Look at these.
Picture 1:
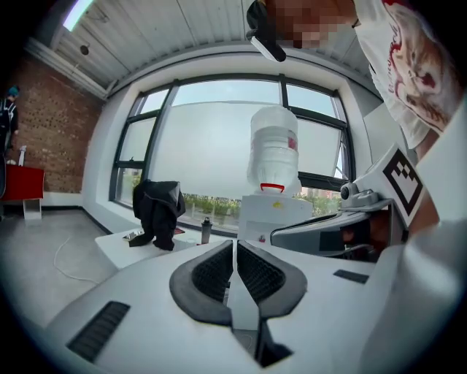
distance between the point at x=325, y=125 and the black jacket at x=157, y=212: 201 cm
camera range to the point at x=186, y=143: 128 cm
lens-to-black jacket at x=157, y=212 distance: 61 cm
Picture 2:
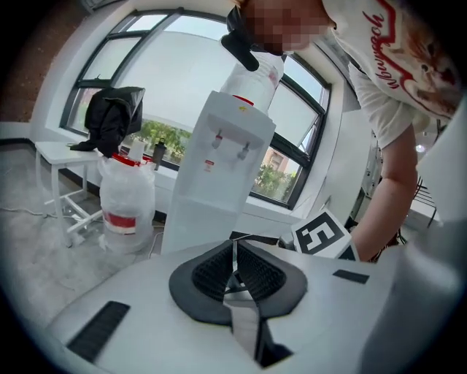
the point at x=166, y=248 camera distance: 45 cm
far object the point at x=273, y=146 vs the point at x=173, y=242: The point at x=273, y=146
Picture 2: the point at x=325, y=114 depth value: 114 cm
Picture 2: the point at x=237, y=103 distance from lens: 36 cm
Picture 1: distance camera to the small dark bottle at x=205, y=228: 85 cm
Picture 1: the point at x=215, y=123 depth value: 126 cm
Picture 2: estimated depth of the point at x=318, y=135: 122 cm
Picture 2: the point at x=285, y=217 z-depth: 109 cm
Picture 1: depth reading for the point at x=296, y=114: 111 cm
